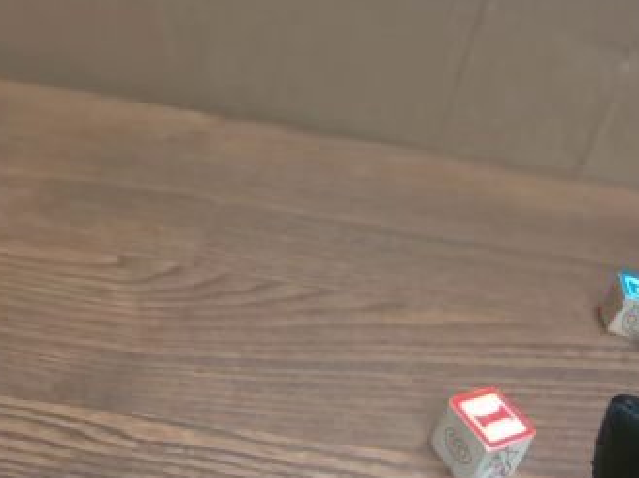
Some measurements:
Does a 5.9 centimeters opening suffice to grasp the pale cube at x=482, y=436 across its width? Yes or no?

yes

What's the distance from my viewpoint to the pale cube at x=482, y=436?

around 27.9 centimeters

